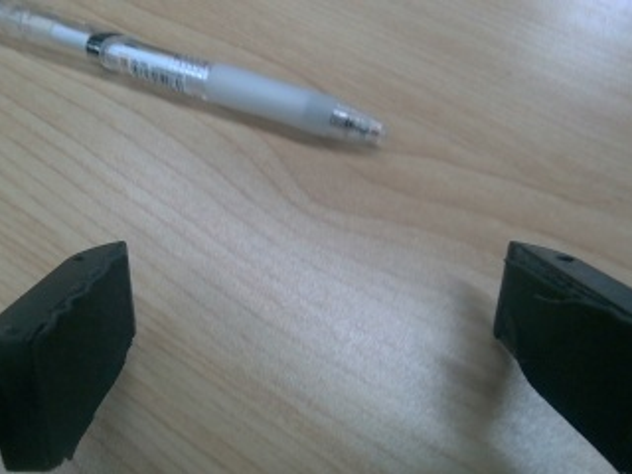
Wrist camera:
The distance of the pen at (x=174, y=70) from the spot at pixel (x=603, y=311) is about 12.1 centimetres.
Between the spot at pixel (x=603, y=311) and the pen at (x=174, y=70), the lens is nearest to the spot at pixel (x=603, y=311).
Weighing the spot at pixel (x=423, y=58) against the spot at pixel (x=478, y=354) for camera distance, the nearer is the spot at pixel (x=478, y=354).
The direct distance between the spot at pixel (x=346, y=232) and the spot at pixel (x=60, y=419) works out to 7.8 centimetres.
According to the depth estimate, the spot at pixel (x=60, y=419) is 6.0 centimetres from the camera.
